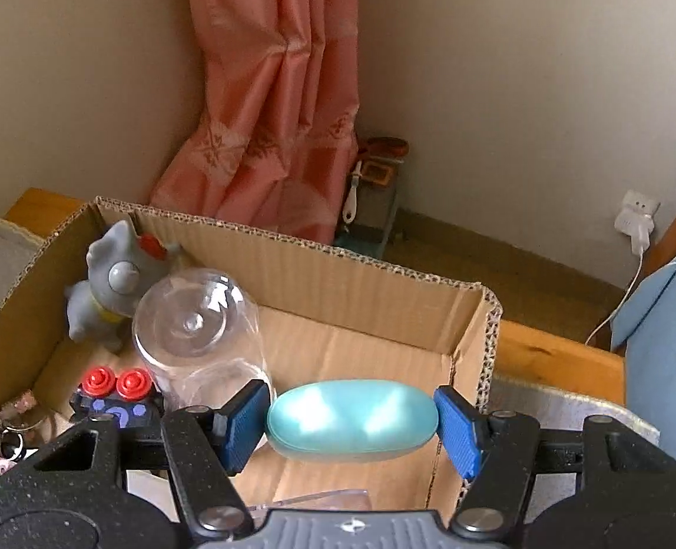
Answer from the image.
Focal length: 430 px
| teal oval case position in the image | [353, 419] |
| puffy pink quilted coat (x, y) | Puffy pink quilted coat not found |
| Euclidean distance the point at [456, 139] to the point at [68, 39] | 74.7 cm |
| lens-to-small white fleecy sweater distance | Small white fleecy sweater not visible |
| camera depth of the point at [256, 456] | 21.0 cm |
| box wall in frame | True |
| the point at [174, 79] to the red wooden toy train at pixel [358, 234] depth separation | Not visible |
